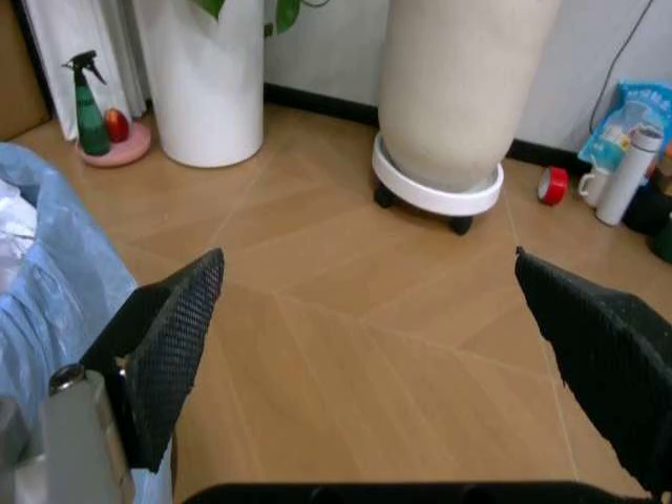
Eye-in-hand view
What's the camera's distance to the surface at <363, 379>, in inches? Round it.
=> Roughly 26 in.
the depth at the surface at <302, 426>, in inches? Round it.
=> Roughly 23 in.
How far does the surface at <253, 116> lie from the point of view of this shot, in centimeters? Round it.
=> Roughly 107 cm.
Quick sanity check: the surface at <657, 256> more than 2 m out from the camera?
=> Nope.
